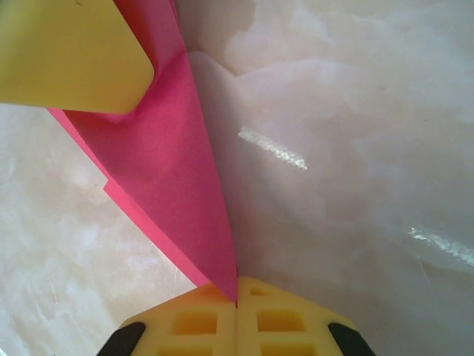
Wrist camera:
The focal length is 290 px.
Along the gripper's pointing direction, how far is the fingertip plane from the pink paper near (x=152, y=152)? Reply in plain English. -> For the fingertips to be even with the pink paper, the arm must advance 0.012 m.
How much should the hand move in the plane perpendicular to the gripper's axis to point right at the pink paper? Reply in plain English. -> To line the gripper up with the pink paper, it should move 0.026 m to the left and 0.043 m up.
